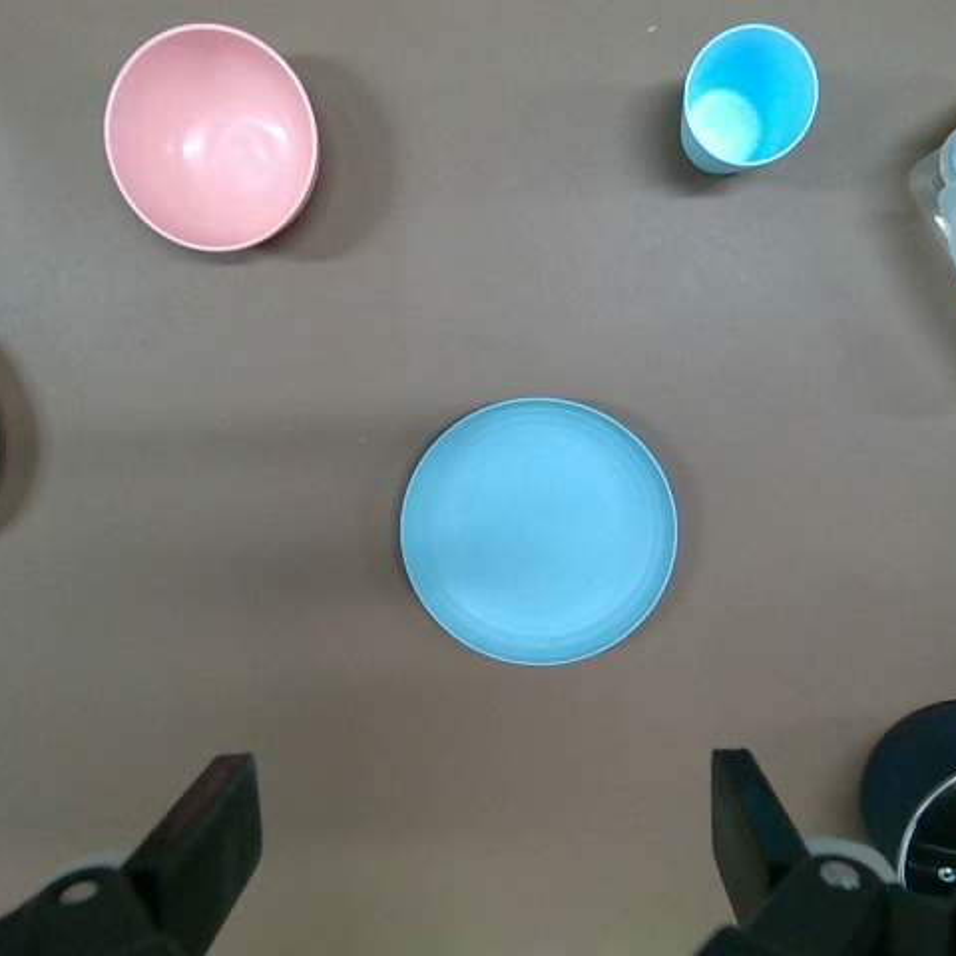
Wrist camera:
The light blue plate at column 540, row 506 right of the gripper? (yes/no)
Yes

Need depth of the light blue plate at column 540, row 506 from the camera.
Approximately 56.8cm

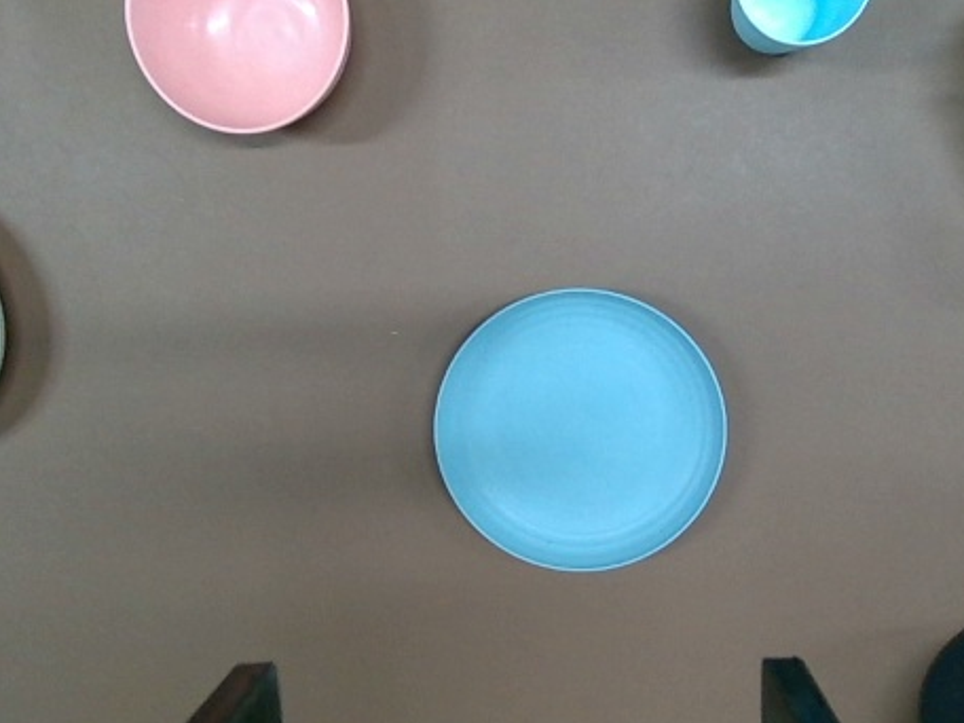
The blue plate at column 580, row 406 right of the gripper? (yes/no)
Yes

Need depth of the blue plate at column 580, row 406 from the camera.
Approximately 57.2cm

